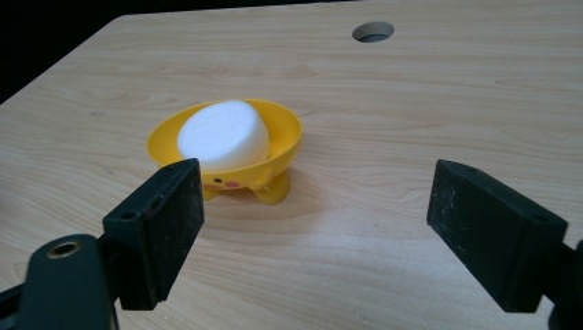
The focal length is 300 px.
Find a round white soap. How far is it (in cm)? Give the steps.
Pixel: (223, 138)
Edge pixels: (177, 145), (265, 128)
Size in pixels = √((265 − 177)² + (145 − 128)²) = 90 px
True size ≈ 6.4 cm
Distance = focal length × true size ÷ size in pixels = 300 × 6.4 ÷ 90 = 21.3 cm
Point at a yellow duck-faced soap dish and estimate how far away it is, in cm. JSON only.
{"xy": [257, 173], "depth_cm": 19.9}
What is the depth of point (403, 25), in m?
0.362
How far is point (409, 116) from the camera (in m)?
0.267
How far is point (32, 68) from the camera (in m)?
0.693
